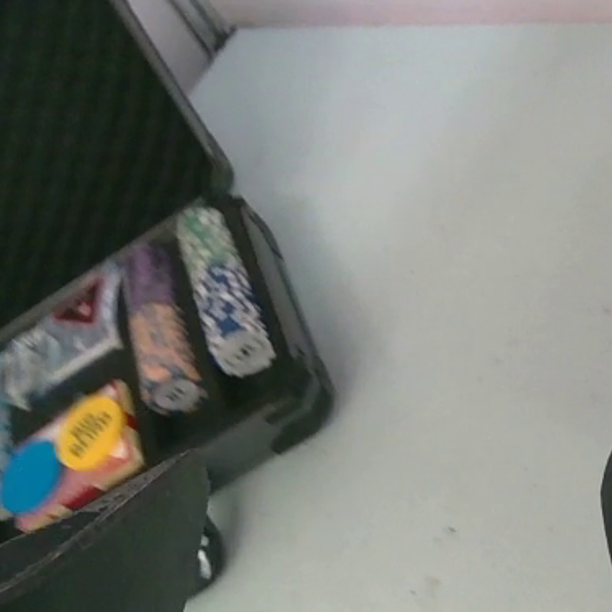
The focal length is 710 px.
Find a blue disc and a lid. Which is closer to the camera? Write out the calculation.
Blue disc: at (33, 467), depth: about 45.4 cm
Lid: at (13, 148), depth: about 54.2 cm
Comparison: 45.4 < 54.2
Answer: blue disc
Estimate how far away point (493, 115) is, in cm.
54.0
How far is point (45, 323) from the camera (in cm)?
52.5
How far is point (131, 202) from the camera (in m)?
0.555
